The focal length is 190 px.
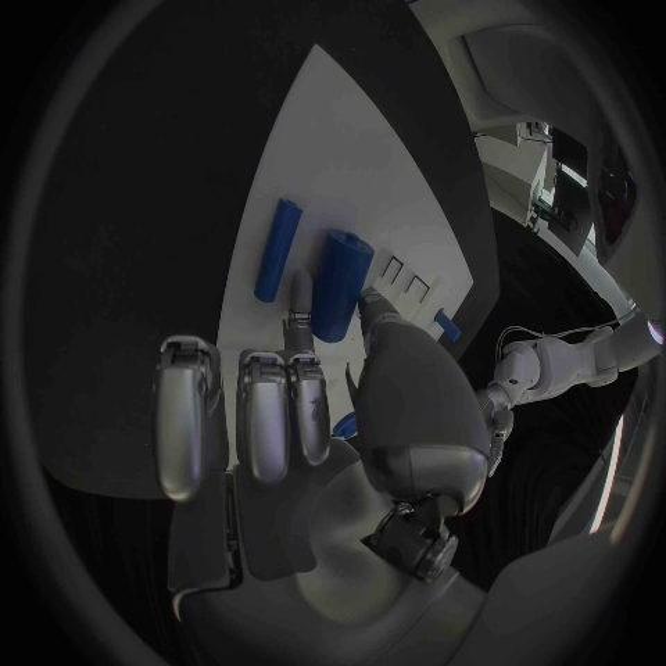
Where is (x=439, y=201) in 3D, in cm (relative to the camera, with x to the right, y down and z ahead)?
(11.6, -11.1, 15.8)

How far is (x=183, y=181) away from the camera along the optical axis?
6.7 centimetres

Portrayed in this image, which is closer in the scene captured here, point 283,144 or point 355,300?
point 283,144

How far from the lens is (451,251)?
21.3 centimetres

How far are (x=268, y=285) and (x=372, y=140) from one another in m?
0.106

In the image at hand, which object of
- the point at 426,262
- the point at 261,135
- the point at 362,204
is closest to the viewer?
the point at 261,135

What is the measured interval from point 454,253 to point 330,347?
20.4cm

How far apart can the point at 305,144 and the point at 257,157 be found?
28mm

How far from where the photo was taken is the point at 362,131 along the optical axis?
94mm

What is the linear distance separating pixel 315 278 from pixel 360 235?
0.044 m

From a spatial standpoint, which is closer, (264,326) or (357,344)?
(264,326)

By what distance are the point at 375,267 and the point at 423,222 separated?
2.70 inches

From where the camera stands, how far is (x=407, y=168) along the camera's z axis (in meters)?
0.123

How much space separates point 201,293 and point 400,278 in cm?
16.5

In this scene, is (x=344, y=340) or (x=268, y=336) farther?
(x=344, y=340)

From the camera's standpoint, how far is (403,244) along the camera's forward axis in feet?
0.535

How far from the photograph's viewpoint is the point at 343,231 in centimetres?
12.8

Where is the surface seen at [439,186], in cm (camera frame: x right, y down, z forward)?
(11.2, -12.0, 14.8)

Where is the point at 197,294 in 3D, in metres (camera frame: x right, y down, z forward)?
(-0.086, -0.020, 0.103)

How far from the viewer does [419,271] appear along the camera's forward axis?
19.6cm

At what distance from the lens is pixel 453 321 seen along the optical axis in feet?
1.160

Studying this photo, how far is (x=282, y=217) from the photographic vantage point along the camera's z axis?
0.091 metres

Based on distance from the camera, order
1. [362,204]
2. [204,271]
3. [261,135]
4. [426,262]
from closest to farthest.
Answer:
[261,135], [204,271], [362,204], [426,262]
